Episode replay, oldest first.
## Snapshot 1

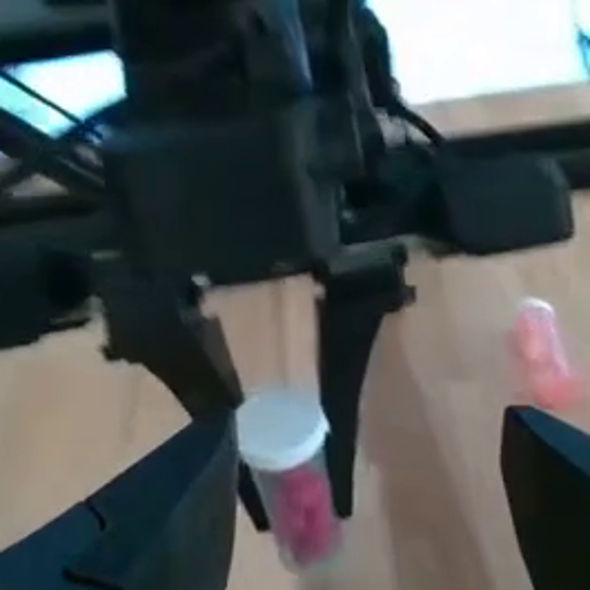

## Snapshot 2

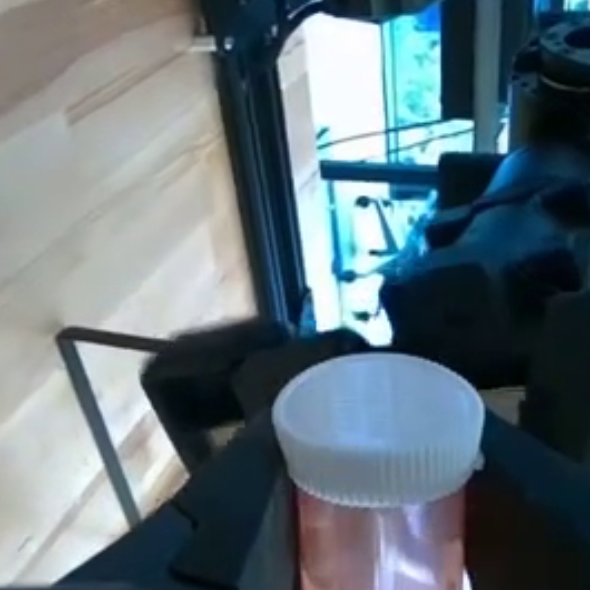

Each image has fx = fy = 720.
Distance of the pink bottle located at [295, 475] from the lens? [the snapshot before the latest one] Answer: 19.5 cm.
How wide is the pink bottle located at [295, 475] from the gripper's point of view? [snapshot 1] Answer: 2.1 cm.
